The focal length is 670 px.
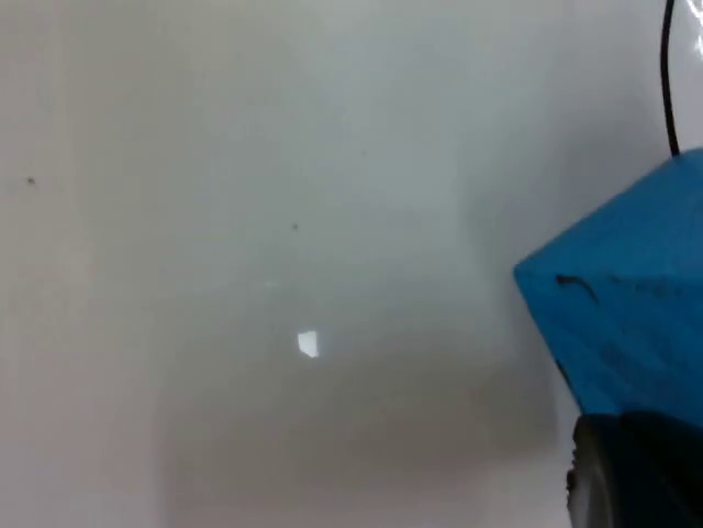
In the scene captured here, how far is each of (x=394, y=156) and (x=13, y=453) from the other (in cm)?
8.7

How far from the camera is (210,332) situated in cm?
12.2

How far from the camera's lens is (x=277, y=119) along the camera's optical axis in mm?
127

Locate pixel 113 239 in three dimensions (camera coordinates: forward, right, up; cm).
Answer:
(11.7, -4.2, 0.6)

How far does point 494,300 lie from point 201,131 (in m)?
0.070

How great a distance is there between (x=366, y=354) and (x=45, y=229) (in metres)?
0.062

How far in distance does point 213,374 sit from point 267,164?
0.131 ft

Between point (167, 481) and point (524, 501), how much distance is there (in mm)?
77

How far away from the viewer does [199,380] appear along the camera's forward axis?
0.399 feet

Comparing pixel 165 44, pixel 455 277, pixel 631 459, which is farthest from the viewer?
pixel 455 277

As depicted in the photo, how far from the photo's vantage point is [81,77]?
11.5 centimetres

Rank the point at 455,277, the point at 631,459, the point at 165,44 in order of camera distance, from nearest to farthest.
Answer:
the point at 631,459 → the point at 165,44 → the point at 455,277

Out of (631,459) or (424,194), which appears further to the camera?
(424,194)

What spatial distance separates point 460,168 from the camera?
14.2 cm

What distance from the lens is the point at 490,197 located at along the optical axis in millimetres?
145

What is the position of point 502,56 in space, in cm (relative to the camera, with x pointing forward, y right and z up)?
(14.6, 3.2, 4.7)

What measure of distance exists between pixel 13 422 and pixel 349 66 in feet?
0.288

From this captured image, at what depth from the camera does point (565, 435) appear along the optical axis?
15.2 centimetres

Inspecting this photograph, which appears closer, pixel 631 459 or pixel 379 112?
pixel 631 459

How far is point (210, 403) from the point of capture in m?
0.122

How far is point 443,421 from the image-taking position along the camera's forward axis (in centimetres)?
14.2

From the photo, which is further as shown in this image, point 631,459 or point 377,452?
point 377,452

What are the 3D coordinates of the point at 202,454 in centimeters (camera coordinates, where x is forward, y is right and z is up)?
(12.2, -2.8, -3.2)
